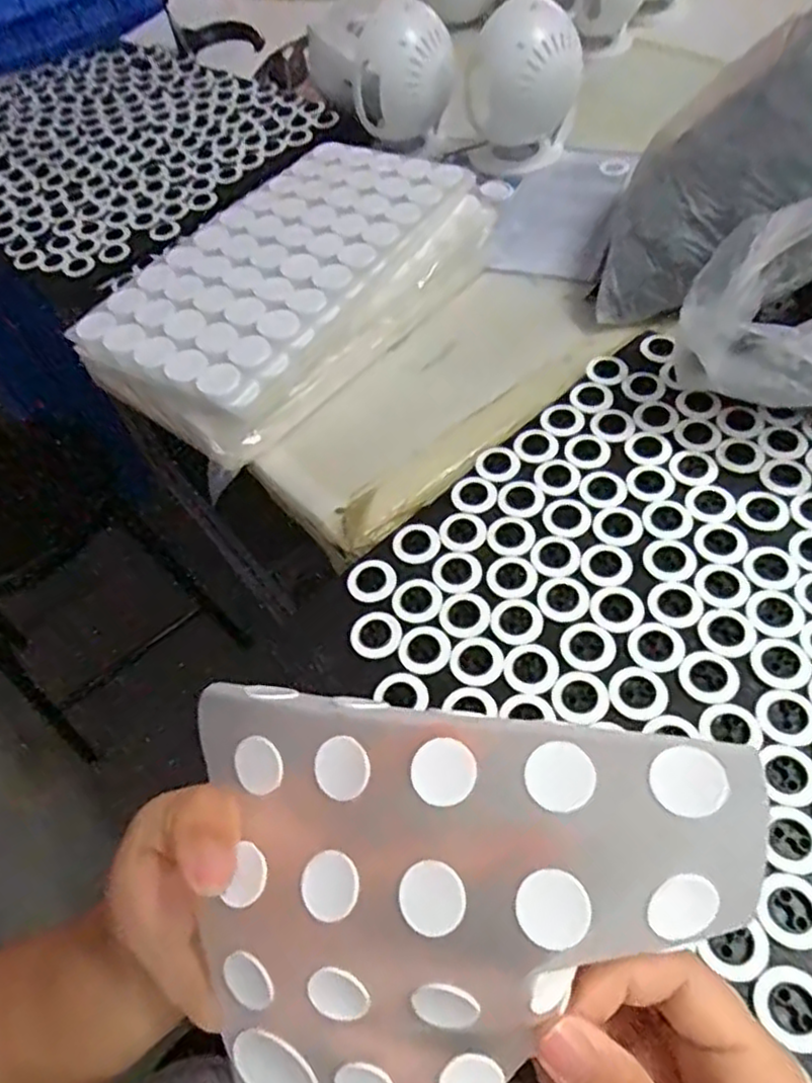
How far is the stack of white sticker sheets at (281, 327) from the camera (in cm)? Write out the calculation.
Edges: (141, 414), (446, 163)
Actual size: about 30.9 cm
Size in the image = sqrt((446 - 141)^2 + (414 - 163)^2) = 395 px
Focal length: about 710 px
Distance from the camera = focal length * actual size / size in the image = 710 * 30.9 / 395 = 55.5 cm
